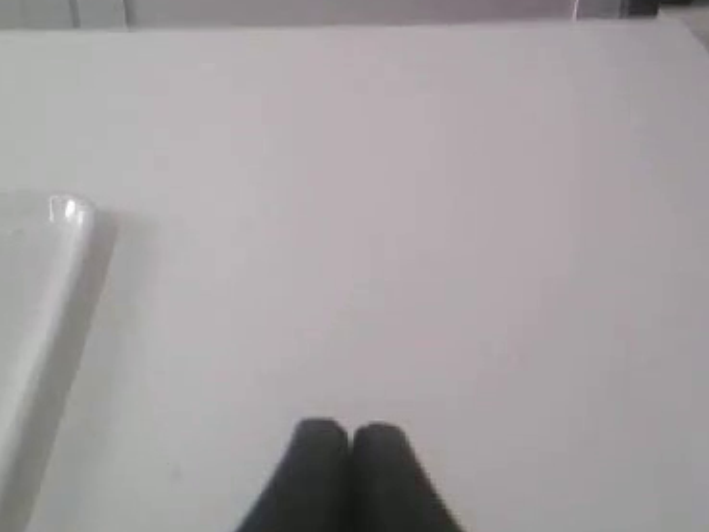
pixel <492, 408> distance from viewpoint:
38 centimeters
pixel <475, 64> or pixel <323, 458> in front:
pixel <323, 458>
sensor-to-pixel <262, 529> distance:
9 centimeters
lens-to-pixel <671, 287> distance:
44 centimeters
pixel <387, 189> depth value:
53 centimeters
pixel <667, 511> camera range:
34 centimeters
